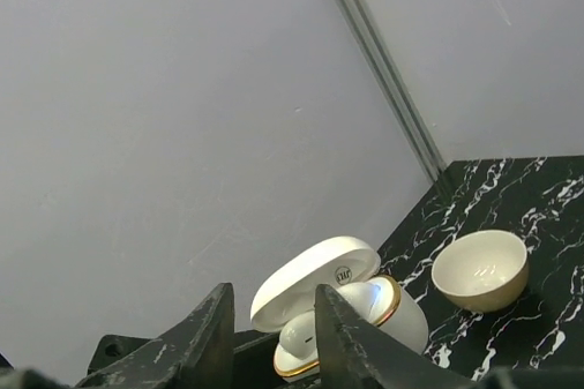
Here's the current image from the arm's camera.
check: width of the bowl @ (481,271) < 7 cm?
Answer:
no
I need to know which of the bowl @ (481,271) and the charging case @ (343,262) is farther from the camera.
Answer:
the bowl
